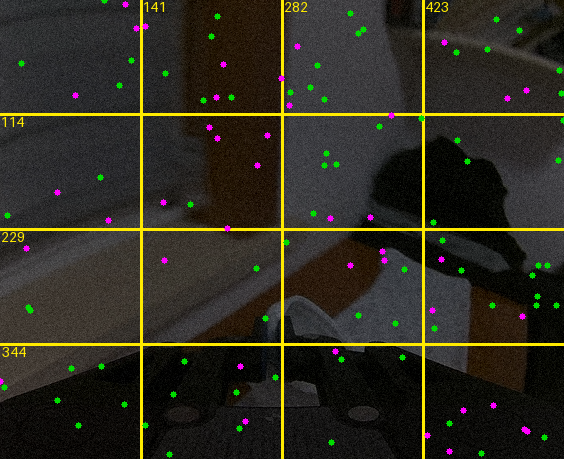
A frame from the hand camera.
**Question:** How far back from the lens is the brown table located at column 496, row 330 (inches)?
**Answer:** 15.0 inches.

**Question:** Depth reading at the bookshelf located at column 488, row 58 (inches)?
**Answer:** 19.7 inches.

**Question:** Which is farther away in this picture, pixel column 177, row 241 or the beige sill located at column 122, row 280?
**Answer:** Pixel column 177, row 241.

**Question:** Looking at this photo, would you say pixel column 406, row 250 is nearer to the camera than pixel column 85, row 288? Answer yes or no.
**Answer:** No.

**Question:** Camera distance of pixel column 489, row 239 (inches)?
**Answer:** 20.9 inches.

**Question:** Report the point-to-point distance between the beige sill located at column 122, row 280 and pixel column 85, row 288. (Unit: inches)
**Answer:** 1.5 inches.

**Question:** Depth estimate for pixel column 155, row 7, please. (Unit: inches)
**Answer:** 9.4 inches.

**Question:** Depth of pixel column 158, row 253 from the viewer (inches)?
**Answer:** 11.8 inches.

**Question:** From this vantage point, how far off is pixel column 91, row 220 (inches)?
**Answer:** 11.4 inches.

